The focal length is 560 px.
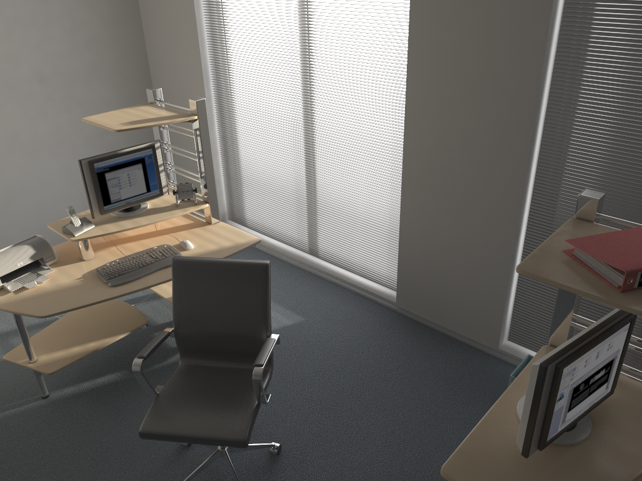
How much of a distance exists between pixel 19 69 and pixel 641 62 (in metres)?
4.20

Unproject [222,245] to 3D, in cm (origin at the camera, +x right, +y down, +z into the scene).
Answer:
(-62, 3, 348)

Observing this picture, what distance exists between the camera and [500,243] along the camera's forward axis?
328 cm

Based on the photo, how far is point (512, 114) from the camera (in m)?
2.94

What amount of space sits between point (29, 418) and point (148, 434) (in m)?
1.25

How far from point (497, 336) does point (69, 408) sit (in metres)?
2.65

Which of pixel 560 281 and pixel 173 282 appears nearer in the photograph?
pixel 560 281

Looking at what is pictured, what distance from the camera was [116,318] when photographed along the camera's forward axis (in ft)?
11.8

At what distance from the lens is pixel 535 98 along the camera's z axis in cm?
283

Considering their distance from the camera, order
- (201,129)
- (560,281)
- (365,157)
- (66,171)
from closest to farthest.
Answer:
1. (560,281)
2. (201,129)
3. (365,157)
4. (66,171)

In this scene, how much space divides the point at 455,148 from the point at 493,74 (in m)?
0.48

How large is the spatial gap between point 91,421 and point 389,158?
2.43 m

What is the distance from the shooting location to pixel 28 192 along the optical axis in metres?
4.62

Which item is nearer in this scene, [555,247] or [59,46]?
[555,247]

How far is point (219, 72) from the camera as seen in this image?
4.56 metres

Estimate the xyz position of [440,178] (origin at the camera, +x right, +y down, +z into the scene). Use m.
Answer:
(0.73, -0.38, 3.40)

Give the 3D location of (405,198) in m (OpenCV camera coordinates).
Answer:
(0.56, -0.27, 3.64)

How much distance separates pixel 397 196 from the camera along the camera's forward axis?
3.77 metres

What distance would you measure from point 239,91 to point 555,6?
8.33 feet

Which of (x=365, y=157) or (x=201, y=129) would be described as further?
(x=365, y=157)

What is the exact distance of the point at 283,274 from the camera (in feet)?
14.9

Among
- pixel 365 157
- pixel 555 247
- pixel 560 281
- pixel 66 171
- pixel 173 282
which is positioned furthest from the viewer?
pixel 66 171

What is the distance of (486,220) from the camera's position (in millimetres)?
3290
